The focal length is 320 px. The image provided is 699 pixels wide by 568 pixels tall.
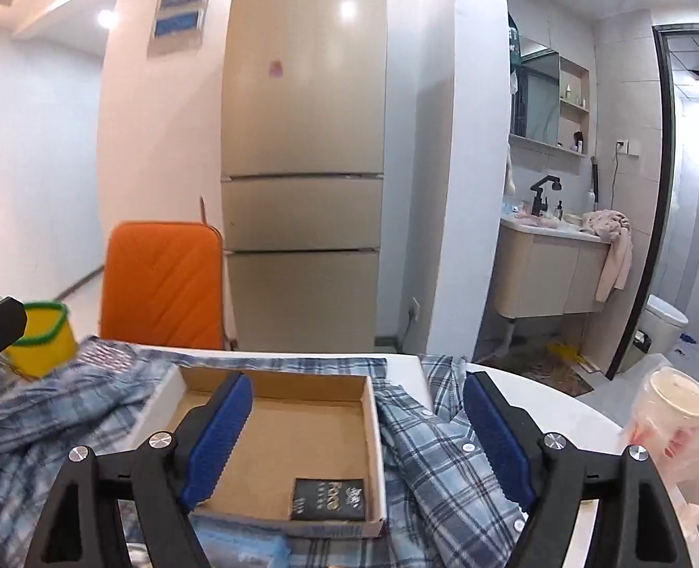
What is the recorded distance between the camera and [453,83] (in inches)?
37.34

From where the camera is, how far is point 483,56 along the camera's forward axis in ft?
2.912

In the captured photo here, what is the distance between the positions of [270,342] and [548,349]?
174.4 centimetres

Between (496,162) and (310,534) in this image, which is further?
(496,162)

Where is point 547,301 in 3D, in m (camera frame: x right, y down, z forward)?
(0.934, 0.079, 1.302)

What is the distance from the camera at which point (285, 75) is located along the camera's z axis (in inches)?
32.37

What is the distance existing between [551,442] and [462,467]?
9.27 inches

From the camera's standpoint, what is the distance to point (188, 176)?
1.363 meters

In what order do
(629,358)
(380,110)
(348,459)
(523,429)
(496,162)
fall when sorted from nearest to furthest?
1. (523,429)
2. (348,459)
3. (380,110)
4. (496,162)
5. (629,358)

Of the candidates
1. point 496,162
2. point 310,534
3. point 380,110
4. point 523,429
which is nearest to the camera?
point 523,429

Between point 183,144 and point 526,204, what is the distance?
5.947 feet

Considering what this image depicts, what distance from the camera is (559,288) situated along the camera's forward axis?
1278mm

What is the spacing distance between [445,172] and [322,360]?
90.3cm

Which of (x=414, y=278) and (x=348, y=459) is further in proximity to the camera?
(x=414, y=278)

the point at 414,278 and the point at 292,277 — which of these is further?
the point at 414,278

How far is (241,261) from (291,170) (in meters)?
0.342

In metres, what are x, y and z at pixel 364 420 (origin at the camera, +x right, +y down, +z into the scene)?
(0.017, 0.153, 0.337)

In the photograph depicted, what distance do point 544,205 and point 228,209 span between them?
1.570 meters

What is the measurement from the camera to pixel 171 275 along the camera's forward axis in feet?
1.723

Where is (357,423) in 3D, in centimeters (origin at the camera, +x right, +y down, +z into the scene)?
(0.8, 15.8, 33.9)

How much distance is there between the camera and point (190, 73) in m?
1.165

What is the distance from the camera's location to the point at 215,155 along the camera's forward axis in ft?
4.403

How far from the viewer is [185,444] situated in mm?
69
